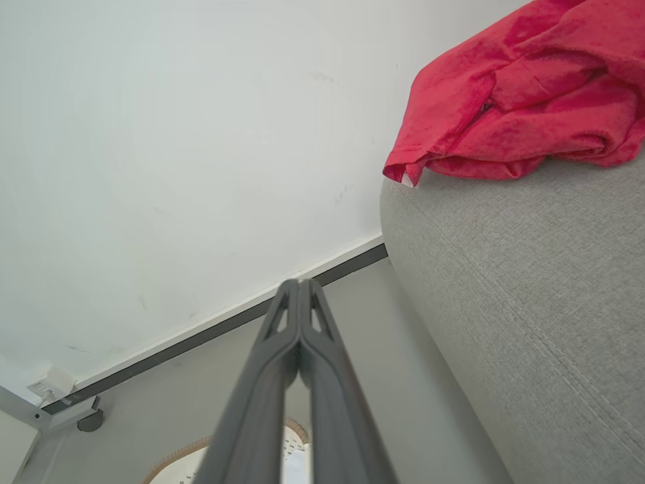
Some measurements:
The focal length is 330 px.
how far is it point (626, 116) to point (324, 190)
Answer in centimetres. A rough figure will do. Number only. Answer: 54
Answer this for the image: point (443, 234) closer to the camera than point (495, 287)? Answer: no
Need depth of point (384, 27) from the camera. Answer in centimetres. A rough figure will do. Number only. Answer: 59
